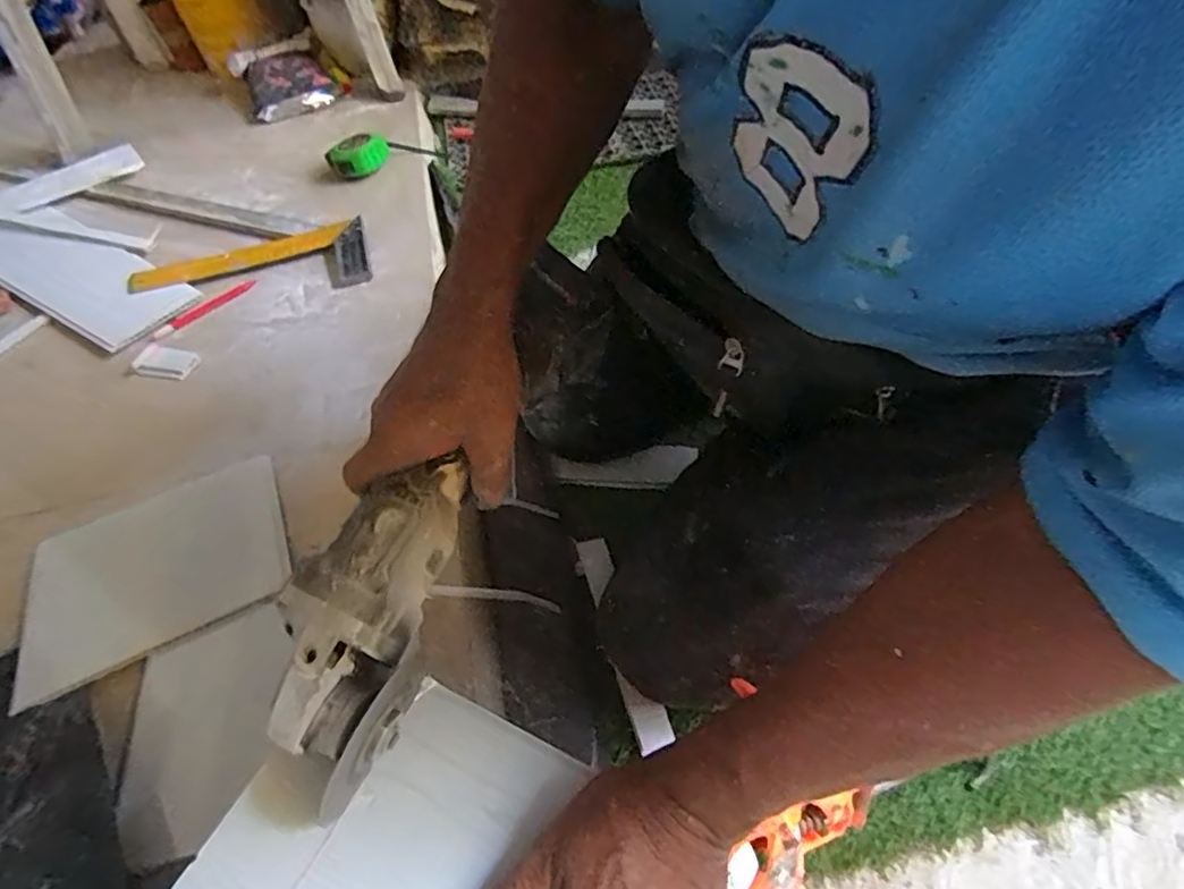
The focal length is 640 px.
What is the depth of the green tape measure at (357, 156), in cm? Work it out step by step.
Endpoints: (324, 156), (390, 156)
Real span ≈ 9.8 cm
Apparent span = 390 - 324 = 66 px
Depth = focal length × real span / apparent span = 640 × 9.8 / 66 = 95.0 cm
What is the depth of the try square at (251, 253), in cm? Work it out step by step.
Endpoints: (129, 291), (363, 236)
Real span ≈ 30.5 cm
Apparent span = √((363 - 129)² + (291 - 236)²) = 240 px
Depth = focal length × real span / apparent span = 640 × 30.5 / 240 = 81.3 cm
